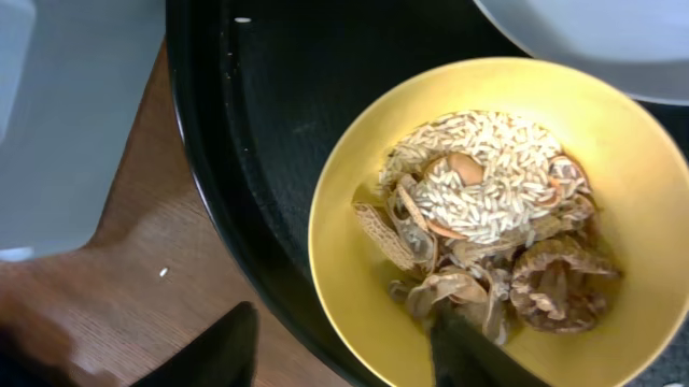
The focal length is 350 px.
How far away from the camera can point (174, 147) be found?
0.189 metres

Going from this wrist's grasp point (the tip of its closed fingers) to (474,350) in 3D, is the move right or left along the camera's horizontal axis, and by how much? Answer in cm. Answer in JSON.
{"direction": "right", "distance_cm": 2.6}

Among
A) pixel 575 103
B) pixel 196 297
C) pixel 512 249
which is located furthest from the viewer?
pixel 196 297

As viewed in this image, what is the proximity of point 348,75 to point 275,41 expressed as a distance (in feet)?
0.132

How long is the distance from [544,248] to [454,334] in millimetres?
74

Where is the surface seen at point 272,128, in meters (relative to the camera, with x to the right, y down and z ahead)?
(-0.034, -0.032, 0.175)

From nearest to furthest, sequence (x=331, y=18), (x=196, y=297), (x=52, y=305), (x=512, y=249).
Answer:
(x=512, y=249) → (x=331, y=18) → (x=196, y=297) → (x=52, y=305)

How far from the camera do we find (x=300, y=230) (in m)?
0.179

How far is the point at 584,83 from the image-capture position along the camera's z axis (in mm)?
102

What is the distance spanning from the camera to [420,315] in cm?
15.0

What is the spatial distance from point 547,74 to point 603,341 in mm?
92

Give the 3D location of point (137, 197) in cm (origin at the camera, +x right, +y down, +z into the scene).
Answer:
(-11.6, 0.3, 19.8)

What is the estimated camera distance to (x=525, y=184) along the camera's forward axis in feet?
0.444

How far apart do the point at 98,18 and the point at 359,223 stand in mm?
142

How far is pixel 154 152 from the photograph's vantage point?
0.192m

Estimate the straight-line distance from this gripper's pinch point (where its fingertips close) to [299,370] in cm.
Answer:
11.5

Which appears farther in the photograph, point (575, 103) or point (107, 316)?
point (107, 316)

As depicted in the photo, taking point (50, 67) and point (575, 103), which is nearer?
point (575, 103)

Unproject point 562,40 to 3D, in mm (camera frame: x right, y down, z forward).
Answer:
(91, -63, 142)

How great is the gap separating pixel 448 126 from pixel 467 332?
0.293 feet

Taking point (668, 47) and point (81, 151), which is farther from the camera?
point (81, 151)

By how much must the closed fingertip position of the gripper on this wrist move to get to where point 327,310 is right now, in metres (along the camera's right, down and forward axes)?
(-0.005, 0.008, 0.031)

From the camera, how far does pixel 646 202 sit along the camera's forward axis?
11.1cm

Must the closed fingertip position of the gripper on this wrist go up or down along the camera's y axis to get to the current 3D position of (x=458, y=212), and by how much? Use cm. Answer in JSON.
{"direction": "up", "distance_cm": 2.7}

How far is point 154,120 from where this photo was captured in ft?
0.622

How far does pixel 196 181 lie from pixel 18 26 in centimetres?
8.3

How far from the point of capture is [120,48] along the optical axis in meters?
0.163
